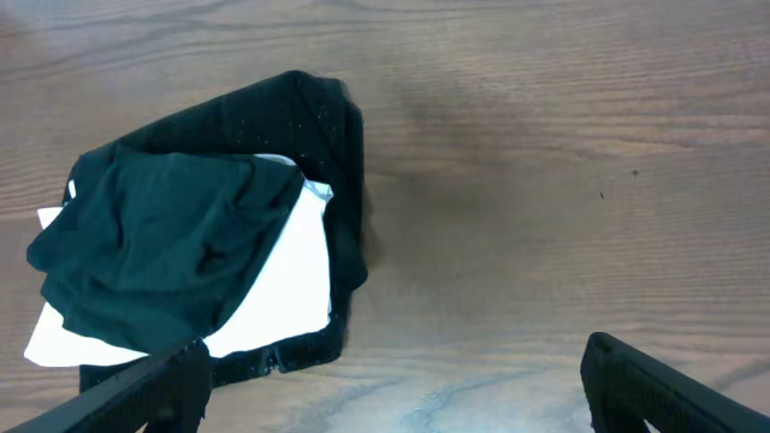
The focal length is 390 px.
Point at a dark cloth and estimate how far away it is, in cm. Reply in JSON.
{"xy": [150, 251], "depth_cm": 23.9}
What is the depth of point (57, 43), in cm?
51.8
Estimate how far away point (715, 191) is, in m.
0.341
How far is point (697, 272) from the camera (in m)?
0.323
